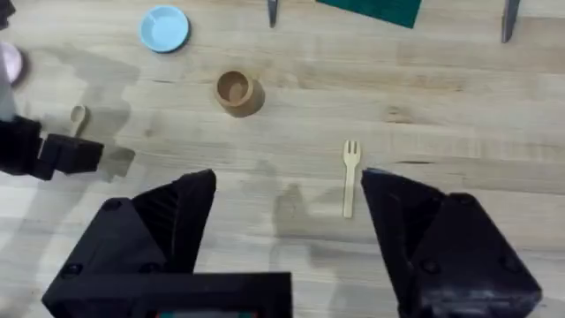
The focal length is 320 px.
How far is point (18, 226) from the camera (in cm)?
48.6
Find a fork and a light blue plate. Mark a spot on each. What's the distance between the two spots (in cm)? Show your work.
Fork: pixel (351, 148), depth ≈ 48.0 cm
Light blue plate: pixel (163, 26), depth ≈ 52.1 cm
Offset across the image ≈ 35.6 cm
Depth offset = 52.1 - 48.0 = 4.1 cm
Distance = sqrt(offset across the image^2 + depth offset^2) = sqrt(35.6^2 + 4.1^2) = 35.8 cm
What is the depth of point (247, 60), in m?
0.510
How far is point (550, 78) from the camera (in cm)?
48.6
